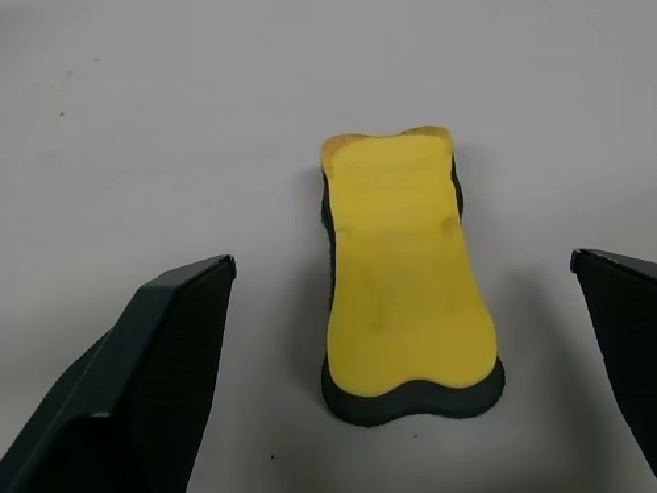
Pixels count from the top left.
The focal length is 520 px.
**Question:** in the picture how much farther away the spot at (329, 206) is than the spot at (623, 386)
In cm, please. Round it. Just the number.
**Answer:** 4

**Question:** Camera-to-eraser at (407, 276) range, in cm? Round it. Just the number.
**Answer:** 11

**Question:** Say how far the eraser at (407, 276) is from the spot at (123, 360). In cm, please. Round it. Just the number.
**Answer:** 6

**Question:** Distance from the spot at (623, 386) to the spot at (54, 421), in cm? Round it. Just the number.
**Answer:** 8

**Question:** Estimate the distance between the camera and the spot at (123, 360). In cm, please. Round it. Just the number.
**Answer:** 7

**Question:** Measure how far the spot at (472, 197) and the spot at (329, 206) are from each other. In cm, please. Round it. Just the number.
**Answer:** 4

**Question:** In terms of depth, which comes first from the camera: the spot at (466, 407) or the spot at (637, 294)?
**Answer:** spot at (637, 294)

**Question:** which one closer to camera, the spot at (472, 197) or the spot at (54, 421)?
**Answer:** spot at (54, 421)

